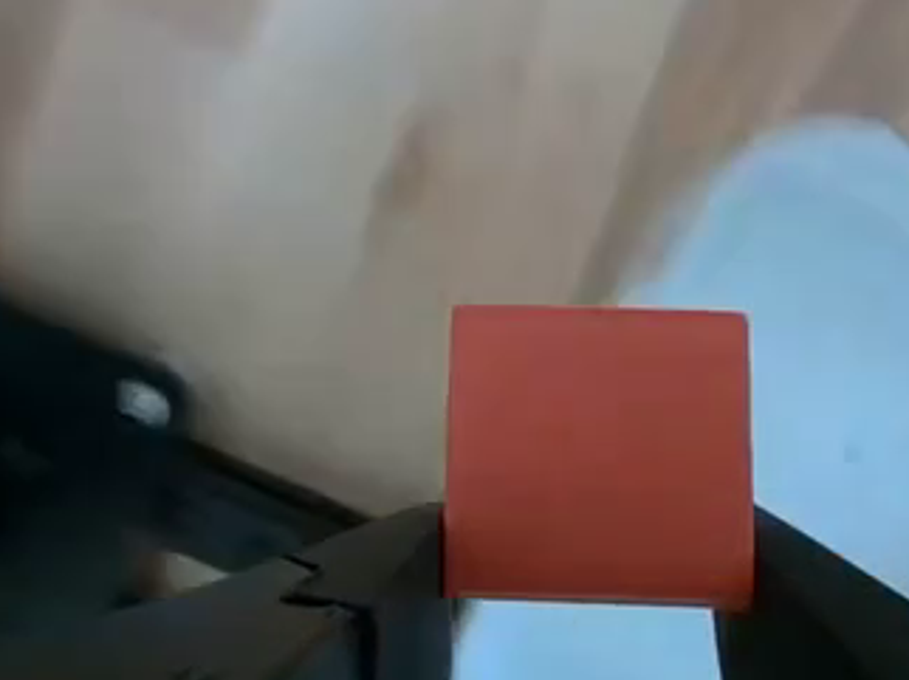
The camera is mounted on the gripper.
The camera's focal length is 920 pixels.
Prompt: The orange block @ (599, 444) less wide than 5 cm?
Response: yes

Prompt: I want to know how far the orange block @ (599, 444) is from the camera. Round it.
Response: 9 cm

